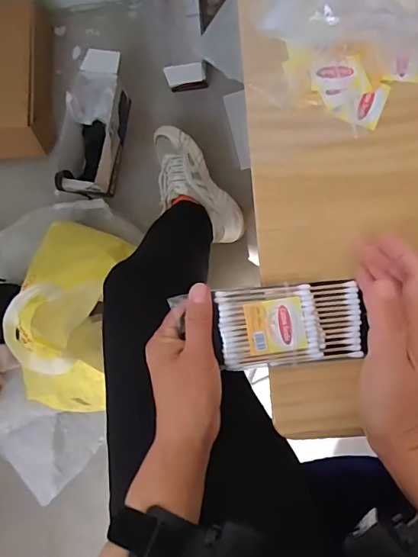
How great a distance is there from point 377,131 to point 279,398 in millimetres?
224

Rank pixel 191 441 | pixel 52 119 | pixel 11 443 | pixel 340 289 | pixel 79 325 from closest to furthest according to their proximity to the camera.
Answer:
pixel 191 441 → pixel 340 289 → pixel 79 325 → pixel 11 443 → pixel 52 119

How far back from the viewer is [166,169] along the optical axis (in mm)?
814

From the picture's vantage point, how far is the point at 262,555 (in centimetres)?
28.6

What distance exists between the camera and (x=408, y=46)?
0.339 meters

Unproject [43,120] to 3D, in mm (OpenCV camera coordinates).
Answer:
(-346, -328, 896)

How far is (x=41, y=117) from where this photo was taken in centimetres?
89.0

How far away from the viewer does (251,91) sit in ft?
1.166

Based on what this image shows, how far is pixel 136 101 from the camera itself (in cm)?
92.2

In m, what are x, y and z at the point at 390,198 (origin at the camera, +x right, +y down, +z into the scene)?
(0.141, -0.062, 0.333)

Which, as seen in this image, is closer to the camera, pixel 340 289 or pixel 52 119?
pixel 340 289

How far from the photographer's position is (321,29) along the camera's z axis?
1.120 feet

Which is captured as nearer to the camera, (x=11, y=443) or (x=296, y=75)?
(x=296, y=75)

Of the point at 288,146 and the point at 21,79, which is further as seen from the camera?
the point at 21,79

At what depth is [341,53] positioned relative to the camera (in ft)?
1.137

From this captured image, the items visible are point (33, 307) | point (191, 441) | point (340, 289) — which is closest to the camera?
point (191, 441)

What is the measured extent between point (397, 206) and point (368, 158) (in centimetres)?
4.4

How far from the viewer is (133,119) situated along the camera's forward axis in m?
0.929

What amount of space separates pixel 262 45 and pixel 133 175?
0.619 metres

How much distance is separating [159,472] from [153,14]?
96.9 cm

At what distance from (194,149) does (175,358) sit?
59.6 centimetres

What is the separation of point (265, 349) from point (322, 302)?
57 mm

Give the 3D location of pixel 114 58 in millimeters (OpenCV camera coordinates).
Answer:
(-184, -430, 840)
